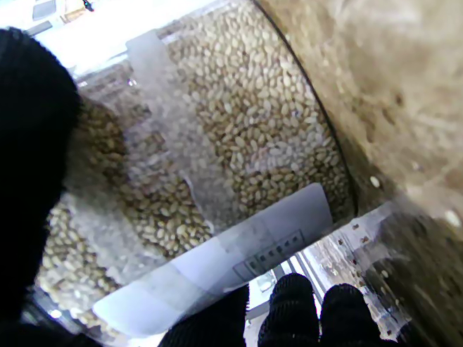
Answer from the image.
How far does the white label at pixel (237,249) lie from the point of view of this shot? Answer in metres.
I'd estimate 0.090 metres.

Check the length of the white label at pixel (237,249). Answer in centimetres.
I'd guess 5.8 centimetres.

